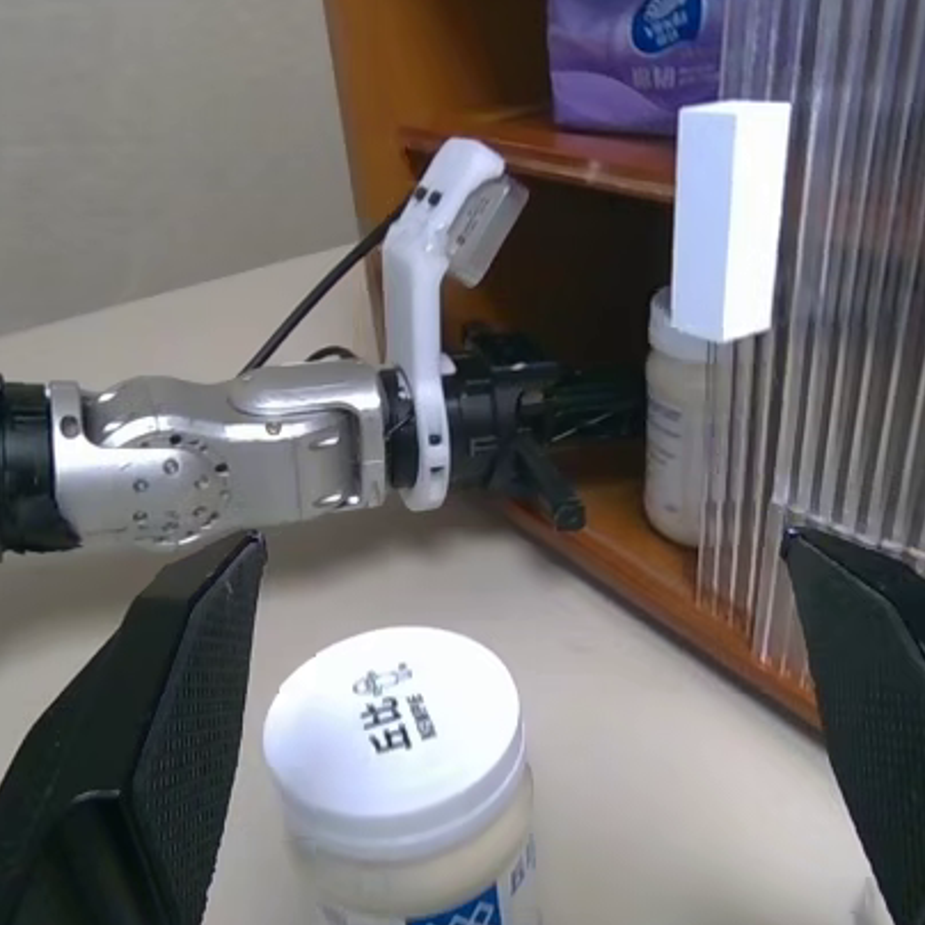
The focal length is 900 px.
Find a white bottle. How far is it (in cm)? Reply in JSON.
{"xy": [394, 738], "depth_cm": 17.9}
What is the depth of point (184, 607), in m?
0.086
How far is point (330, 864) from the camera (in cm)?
17.4
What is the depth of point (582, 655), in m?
0.326
